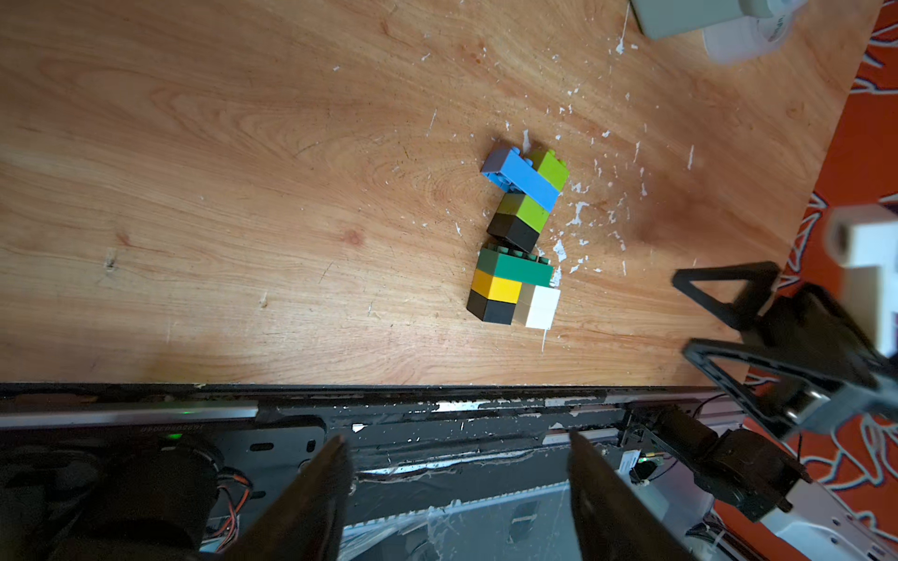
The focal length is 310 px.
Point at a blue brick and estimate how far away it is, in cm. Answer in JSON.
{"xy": [506, 168], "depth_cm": 25.8}
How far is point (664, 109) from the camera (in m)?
0.35
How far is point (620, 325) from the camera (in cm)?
40.3
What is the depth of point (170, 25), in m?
0.18
